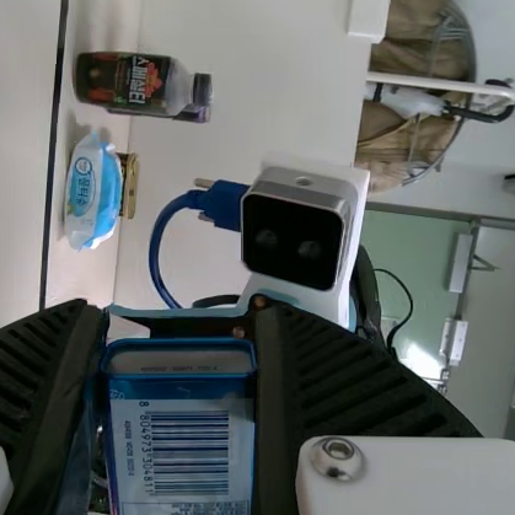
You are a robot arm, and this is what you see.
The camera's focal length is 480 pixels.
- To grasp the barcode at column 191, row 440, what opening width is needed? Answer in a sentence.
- It measures about 17 mm.
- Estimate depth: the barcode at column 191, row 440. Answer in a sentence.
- It's 110 mm away.
